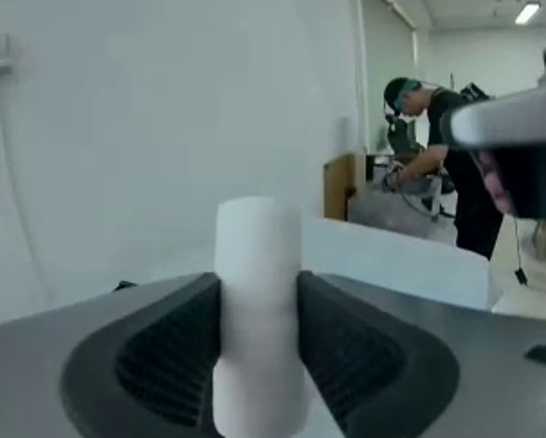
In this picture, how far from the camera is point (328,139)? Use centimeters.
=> 150.1 centimeters
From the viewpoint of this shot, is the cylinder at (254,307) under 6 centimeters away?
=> No
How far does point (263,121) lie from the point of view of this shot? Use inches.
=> 40.3 inches
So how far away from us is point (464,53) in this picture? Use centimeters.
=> 367.1 centimeters
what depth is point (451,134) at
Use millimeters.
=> 143 millimeters
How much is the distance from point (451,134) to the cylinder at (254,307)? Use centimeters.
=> 14.3 centimeters
